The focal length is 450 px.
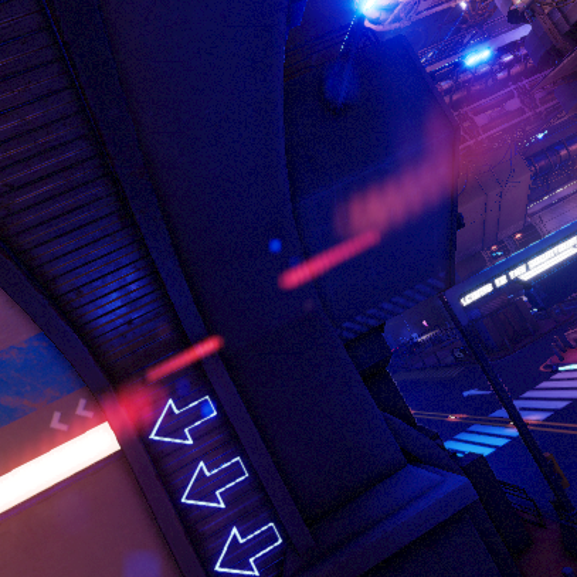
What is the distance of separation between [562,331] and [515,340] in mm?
3267

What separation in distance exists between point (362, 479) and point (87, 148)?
809cm

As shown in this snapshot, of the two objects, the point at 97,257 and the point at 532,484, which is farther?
the point at 532,484

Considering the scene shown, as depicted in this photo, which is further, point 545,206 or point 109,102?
point 545,206

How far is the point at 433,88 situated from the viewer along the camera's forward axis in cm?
1162

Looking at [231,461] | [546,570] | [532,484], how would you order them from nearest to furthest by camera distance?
1. [231,461]
2. [546,570]
3. [532,484]

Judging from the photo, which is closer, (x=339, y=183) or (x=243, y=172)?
(x=243, y=172)

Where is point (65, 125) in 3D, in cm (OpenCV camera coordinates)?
(-253, -183, 503)

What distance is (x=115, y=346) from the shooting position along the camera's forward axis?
846cm

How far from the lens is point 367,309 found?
13.2 m

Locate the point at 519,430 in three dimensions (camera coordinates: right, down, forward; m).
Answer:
(5.77, 3.62, 11.88)

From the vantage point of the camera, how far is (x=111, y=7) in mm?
4781

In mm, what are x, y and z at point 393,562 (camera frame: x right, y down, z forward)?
(2027, 5391, 8829)

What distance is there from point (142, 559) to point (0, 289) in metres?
6.06

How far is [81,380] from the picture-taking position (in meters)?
8.59

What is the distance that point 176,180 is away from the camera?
7382 millimetres

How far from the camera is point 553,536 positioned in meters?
12.7

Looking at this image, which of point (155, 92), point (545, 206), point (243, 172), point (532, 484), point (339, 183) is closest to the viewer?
point (155, 92)

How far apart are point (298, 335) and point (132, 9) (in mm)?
6690

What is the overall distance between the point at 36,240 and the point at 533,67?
38154mm

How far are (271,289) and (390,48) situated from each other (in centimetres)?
681

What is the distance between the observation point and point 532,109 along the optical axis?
33.4 meters

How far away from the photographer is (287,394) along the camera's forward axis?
9586 millimetres
